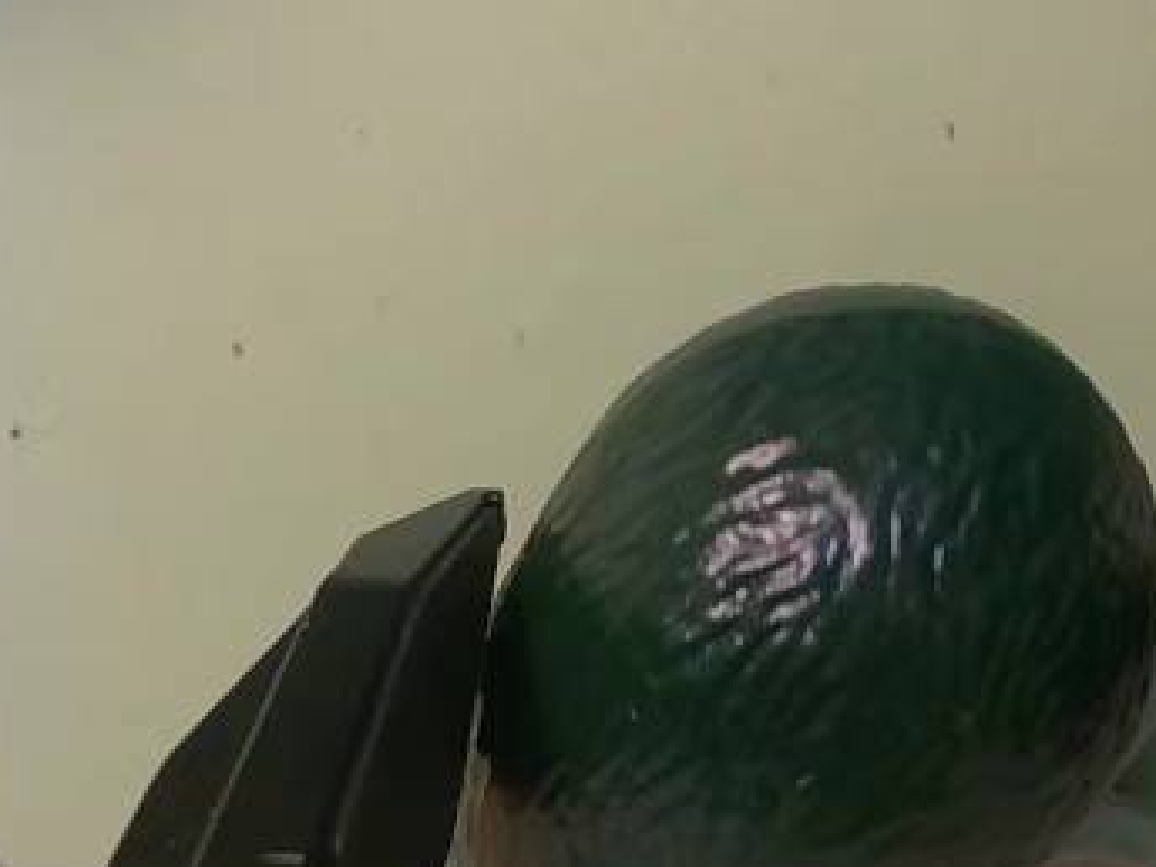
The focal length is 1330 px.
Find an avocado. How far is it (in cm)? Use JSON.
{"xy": [801, 724], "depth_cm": 9.4}
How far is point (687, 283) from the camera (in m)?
0.162
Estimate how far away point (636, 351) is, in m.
0.164
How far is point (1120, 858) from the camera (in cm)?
16.0
